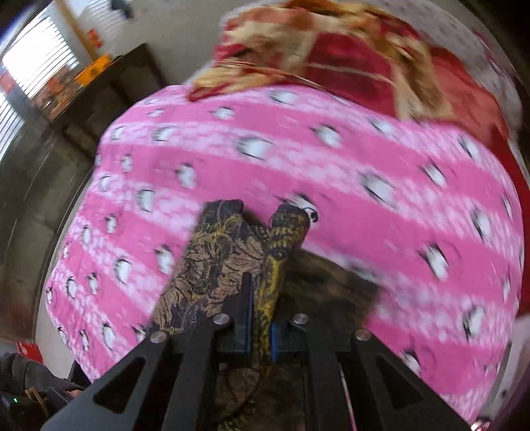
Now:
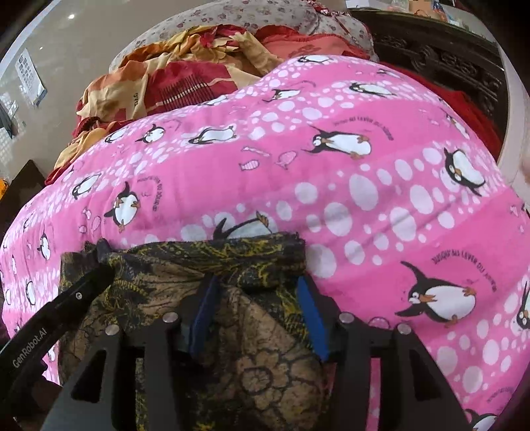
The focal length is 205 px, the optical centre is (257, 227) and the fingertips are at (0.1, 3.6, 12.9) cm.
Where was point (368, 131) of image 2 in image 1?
[453, 265]
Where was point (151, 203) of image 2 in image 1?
[330, 232]
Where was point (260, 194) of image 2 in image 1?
[384, 266]
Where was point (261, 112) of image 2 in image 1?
[415, 187]
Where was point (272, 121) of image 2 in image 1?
[416, 206]
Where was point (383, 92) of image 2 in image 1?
[486, 235]
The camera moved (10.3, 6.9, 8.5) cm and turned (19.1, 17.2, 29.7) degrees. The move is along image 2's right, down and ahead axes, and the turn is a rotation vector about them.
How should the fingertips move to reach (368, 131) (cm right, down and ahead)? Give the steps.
Same point in image 1: (453, 265)
Lens distortion: too large to triangulate
Estimated depth ≈ 13.2 cm
Right of the camera ≈ 8.8 cm
Down from the camera ≈ -7.6 cm
Offset = (right, down, depth) − fingertips = (8.8, -7.6, 13.2) − (0.1, 3.6, 12.9) = (8.7, -11.2, 0.3) cm
Between the fingers? no
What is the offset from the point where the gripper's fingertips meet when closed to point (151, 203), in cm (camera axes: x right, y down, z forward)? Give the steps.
Same point in image 1: (330, 232)
Lens distortion: too large to triangulate
Estimated depth ≈ 13.8 cm
Right of the camera ≈ -7.9 cm
Down from the camera ≈ -1.8 cm
Offset = (right, down, depth) − fingertips = (-7.9, -1.8, 13.8) − (0.1, 3.6, 12.9) = (-8.0, -5.4, 0.9) cm
Between the fingers? no
